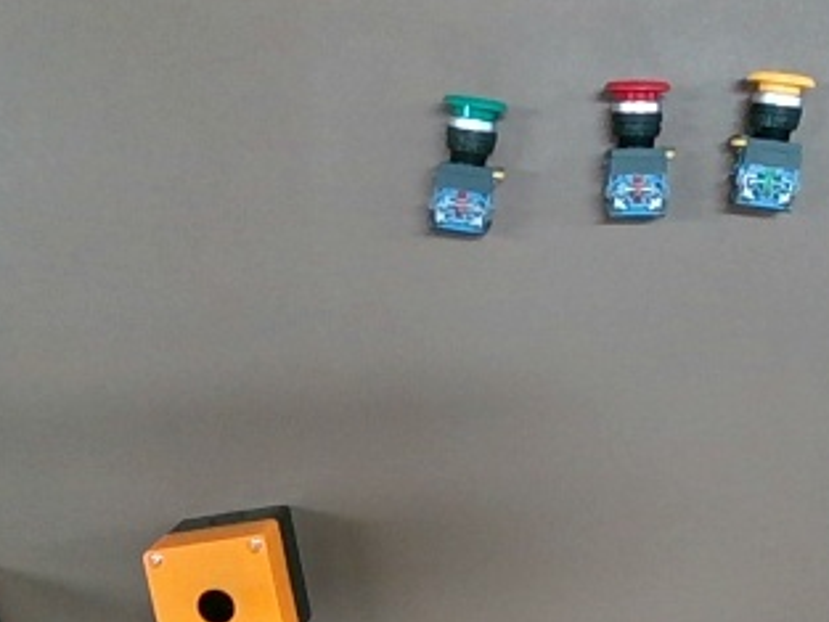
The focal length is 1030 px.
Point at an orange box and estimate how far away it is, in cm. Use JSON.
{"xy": [226, 583], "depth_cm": 58.3}
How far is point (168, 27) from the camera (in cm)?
60.2
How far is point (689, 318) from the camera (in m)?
0.62
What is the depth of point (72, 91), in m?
0.61
